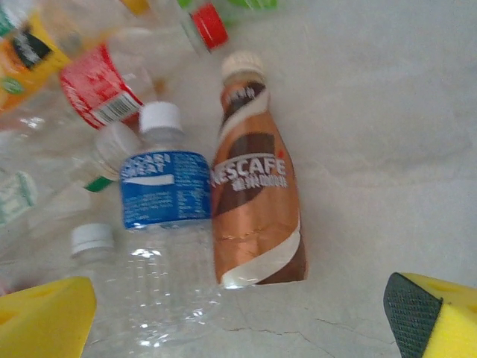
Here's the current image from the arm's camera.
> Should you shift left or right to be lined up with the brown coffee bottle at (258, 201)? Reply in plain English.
In this image, the brown coffee bottle at (258, 201) sits on the gripper's right.
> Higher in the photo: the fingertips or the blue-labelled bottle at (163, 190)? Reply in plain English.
The blue-labelled bottle at (163, 190) is higher in the photo.
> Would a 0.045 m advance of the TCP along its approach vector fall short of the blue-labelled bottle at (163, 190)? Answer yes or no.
yes
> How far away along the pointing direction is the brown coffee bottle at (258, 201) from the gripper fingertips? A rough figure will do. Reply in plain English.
Moving straight along its axis, the tool tip reaches the level of the brown coffee bottle at (258, 201) after 8 cm.
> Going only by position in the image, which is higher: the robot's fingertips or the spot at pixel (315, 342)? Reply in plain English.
In the image, the robot's fingertips appear higher than the spot at pixel (315, 342).
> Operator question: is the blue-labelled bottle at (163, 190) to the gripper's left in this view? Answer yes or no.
yes
